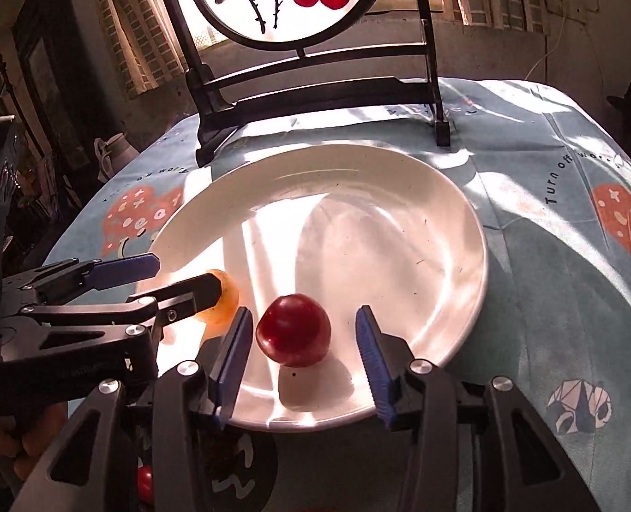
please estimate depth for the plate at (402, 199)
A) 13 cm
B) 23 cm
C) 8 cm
B
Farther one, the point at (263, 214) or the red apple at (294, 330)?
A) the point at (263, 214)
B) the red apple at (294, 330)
A
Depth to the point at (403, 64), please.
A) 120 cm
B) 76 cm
B
